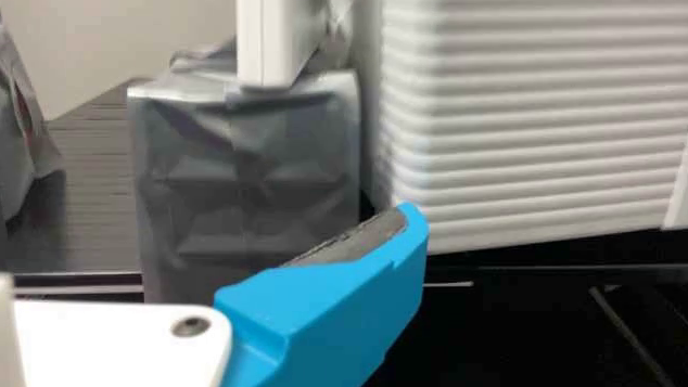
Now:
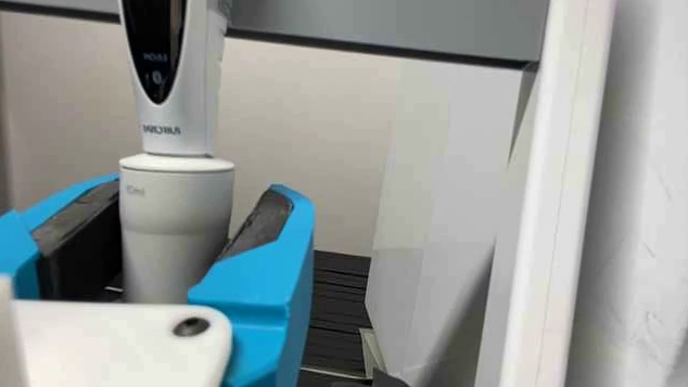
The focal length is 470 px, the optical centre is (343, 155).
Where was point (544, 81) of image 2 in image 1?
out of view
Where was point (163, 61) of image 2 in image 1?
out of view
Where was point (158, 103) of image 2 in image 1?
out of view
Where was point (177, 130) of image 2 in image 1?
out of view
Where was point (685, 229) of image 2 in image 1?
out of view
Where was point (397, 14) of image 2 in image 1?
out of view
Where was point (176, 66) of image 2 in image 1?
out of view
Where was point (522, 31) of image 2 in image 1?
out of view
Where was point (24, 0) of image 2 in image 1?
out of view
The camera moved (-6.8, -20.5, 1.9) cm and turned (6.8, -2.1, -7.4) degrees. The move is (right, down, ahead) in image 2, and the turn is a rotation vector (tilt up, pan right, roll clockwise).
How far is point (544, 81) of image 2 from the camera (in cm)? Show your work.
Match in image 1: out of view, so can't triangulate
Depth by eye ≈ 15.9 cm
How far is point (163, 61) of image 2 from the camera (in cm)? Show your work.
Match in image 1: out of view, so can't triangulate
Depth by eye ≈ 11.3 cm
